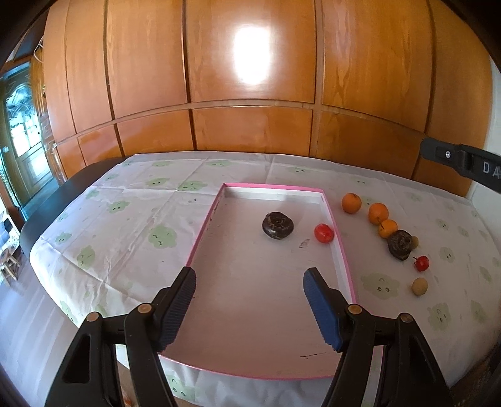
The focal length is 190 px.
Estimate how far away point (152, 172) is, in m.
0.50
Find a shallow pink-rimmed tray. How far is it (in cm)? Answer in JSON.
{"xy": [249, 322], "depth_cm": 18.8}
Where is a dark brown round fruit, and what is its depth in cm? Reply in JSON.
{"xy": [277, 225], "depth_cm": 27.1}
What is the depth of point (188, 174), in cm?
46.1
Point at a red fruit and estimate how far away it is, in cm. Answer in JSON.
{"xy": [324, 234], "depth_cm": 26.2}
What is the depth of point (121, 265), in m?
0.25
